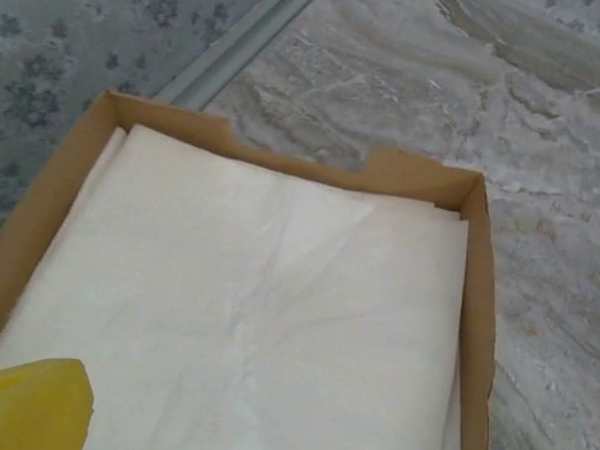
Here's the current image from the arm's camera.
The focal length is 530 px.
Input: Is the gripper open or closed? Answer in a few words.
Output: Can't tell from this view
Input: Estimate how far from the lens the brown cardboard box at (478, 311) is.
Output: 25.0 cm
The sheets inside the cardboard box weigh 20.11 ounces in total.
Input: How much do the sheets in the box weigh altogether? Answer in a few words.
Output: 20.11 ounces
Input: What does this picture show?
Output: An open cardboard box lined with thin, pale sheets sits on a marble-patterned surface, with a rounded yellow tip showing at the lower left.
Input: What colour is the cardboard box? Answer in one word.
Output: Brown
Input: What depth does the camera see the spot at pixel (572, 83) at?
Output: 41.0 cm
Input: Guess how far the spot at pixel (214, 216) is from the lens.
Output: 28.0 cm
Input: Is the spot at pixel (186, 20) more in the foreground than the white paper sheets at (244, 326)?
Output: no
